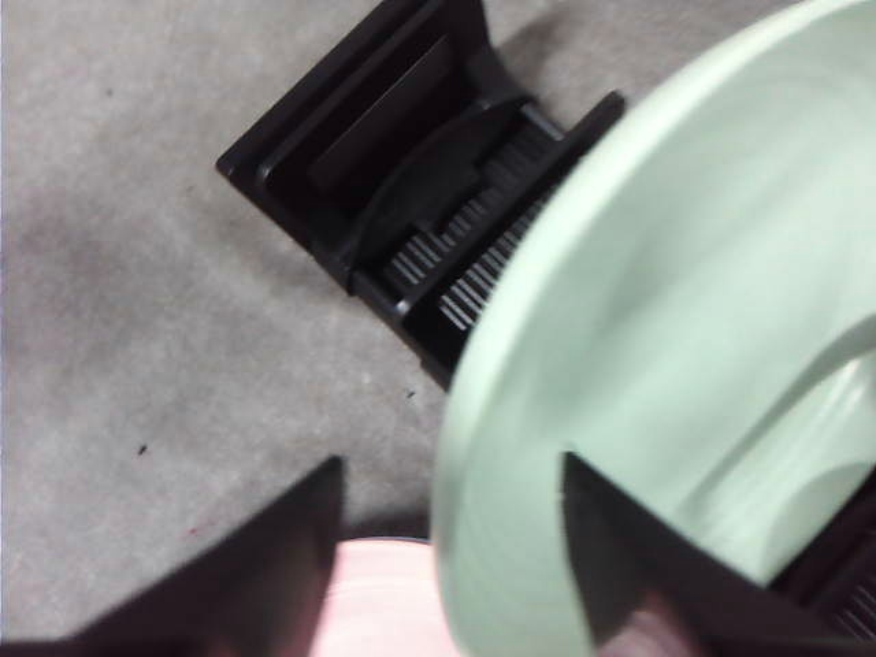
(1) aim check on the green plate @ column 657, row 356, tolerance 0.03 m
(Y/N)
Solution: N
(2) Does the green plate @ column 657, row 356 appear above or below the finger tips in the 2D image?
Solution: above
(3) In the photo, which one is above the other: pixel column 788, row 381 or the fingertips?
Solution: pixel column 788, row 381
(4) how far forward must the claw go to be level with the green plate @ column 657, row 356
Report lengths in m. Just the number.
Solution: 0.052
